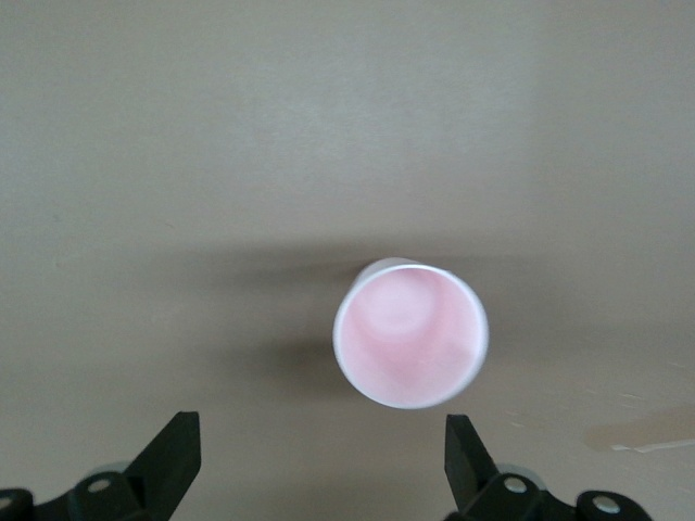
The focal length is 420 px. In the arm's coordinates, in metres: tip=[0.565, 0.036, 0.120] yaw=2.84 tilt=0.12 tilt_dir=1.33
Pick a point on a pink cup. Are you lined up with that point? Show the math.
Pink cup: pixel (411, 322)
Spot straight below the gripper: (334, 317)
Error right in the picture ~ 0.052 m
Error up in the picture ~ -0.004 m
Picture right, in the arm's axes = (cos(yaw), sin(yaw)) = (cos(2.84), sin(2.84)) = (-0.955, 0.297)
Picture up, in the arm's axes = (-sin(yaw), cos(yaw)) = (-0.297, -0.955)
Move = error right * picture right + error up * picture up = 0.052 * (-0.955, 0.297) + (-0.004) * (-0.297, -0.955) = (-0.048, 0.019) m
Target = tip + move = (0.565, 0.036) + (-0.048, 0.019) = (0.517, 0.055) m
Distance to move = sqrt((-0.048)**2 + 0.019**2) = 0.052 m
Lined up (within 0.02 m)? 0.052 >= 0.02, so no
